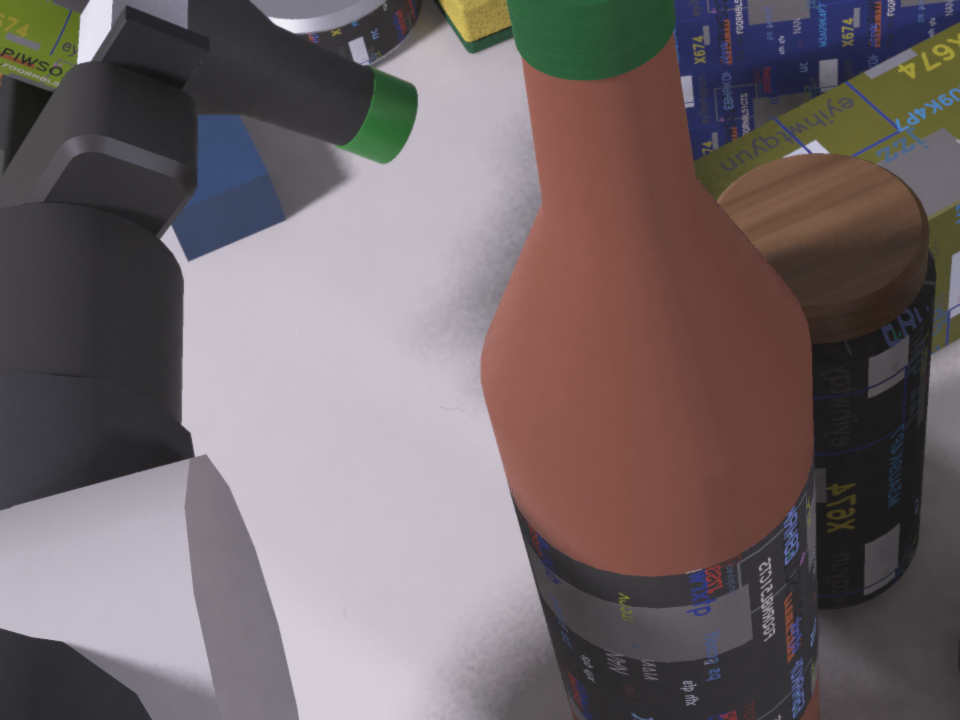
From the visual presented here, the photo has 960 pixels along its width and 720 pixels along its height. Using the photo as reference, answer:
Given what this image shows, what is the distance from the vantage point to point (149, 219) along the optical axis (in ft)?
1.45

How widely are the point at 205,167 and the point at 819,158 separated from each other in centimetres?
30.5

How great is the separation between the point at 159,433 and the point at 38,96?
0.18 meters

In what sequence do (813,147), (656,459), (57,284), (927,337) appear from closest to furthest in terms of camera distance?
(656,459), (57,284), (927,337), (813,147)

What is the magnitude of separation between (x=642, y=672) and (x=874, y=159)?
0.22 m

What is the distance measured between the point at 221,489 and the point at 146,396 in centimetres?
3.2

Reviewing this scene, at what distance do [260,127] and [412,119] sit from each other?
0.18 m

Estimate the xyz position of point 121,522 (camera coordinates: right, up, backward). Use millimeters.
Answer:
(-76, -34, -353)

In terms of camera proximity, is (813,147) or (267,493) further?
(267,493)

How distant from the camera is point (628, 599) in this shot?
398 millimetres

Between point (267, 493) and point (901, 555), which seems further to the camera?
point (267, 493)

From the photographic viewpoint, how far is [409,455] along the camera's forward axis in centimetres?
60.9

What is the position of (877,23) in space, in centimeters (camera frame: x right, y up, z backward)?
(14.4, 12.2, -60.6)

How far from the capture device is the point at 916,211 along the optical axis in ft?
1.44

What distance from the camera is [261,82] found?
538mm

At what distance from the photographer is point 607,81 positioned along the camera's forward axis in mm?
300

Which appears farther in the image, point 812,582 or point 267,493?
point 267,493

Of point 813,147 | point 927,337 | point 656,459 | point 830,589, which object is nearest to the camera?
point 656,459

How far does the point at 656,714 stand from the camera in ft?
1.46

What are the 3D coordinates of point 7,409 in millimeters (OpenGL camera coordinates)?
(-110, -11, -387)

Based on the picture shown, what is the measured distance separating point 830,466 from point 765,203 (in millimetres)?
79

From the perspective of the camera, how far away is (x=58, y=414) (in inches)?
15.30

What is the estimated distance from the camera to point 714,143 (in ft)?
2.15
